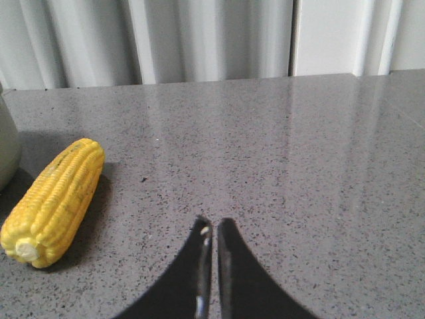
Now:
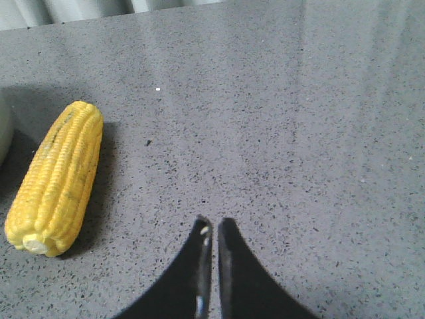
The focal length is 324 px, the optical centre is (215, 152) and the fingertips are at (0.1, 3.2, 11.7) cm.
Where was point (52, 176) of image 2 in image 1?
[54, 190]
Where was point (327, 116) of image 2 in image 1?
[307, 167]
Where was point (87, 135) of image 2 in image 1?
[89, 164]
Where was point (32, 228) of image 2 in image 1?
[28, 230]
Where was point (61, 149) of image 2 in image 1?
[65, 170]
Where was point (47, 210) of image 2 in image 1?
[45, 216]
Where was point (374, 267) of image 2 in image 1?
[349, 290]
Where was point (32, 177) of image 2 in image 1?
[34, 189]
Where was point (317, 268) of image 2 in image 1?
[295, 289]
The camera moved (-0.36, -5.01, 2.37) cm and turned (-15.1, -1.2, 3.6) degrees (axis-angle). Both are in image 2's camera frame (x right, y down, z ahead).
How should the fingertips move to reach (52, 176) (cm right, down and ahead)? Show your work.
In image 1: (54, 190)
Lens distortion: small
Corrected for the turn = (54, 190) rotated by (15.1, 1.2, -3.6) degrees = (62, 114)
Shift in y = 114 − 176 = -62 px
Pixels from centre = 114 − 152 = -38 px
Depth = (focal length × move down − pixels from centre × move ahead) ÷ shift = (324 × (-5.01) − (-38) × 2.37) ÷ (-62) = (-1623.24 − (-90.06)) ÷ (-62) = -1533.18 ÷ (-62) = 24.7 cm
Right of the camera ≈ -12.2 cm
Down from the camera ≈ 1.8 cm
Offset = (right, down, depth) − fingertips = (-12.2, 1.8, 24.7) − (0.1, 3.2, 11.7) = (-12.3, -1.4, 13.0) cm
Is that point where the fingertips would close? no
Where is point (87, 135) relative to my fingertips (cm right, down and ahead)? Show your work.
In image 1: (89, 164)
Lens distortion: small
Corrected for the turn = (89, 164) rotated by (15.1, 1.2, -3.6) degrees = (92, 86)
Shift in y = 86 − 135 = -49 px
Pixels from centre = 86 − 152 = -66 px
Depth = (focal length × move down − pixels from centre × move ahead) ÷ shift = (324 × (-5.01) − (-66) × 2.37) ÷ (-49) = (-1623.24 − (-156.42)) ÷ (-49) = -1466.82 ÷ (-49) = 29.9 cm
Right of the camera = (x − centre x) × depth ÷ focal length = (87 − 215) × 29.9 ÷ 324 = -11.8 cm
Down from the camera = (y − centre y) × depth ÷ focal length = (135 − 152) × 29.9 ÷ 324 = -1.6 cm
Offset = (right, down, depth) − fingertips = (-11.8, -1.6, 29.9) − (0.1, 3.2, 11.7) = (-11.9, -4.8, 18.2) cm
Is that point where the fingertips would close? no
